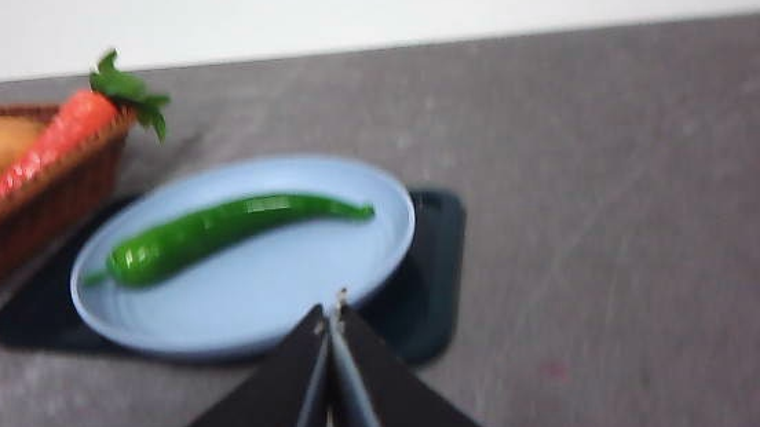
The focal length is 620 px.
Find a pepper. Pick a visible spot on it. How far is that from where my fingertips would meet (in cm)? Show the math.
Where the fingertips would meet: at (335, 349), depth ≈ 12.3 cm
Pepper: at (146, 258), depth ≈ 36.1 cm
Forward = object depth - fingertip depth = 36.1 - 12.3 = 23.8 cm
Right of the fingertips ≈ -10.8 cm
Down from the fingertips ≈ 0.4 cm
Distance = √(forward² + right² + down²) = √(23.8² + (-10.8)² + 0.4²) = 26.1 cm
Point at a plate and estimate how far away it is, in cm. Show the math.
Position in the image: (231, 305)
Opposite edges: (78, 313), (410, 202)
Size in the image = √((410 - 78)² + (313 - 202)²) = 350 px
True size ≈ 19.1 cm
Distance from the camera = focal length · true size / size in the image = 620 · 19.1 / 350 = 33.8 cm
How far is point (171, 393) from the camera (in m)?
0.31
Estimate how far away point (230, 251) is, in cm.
39.6
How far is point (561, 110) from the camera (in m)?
0.51
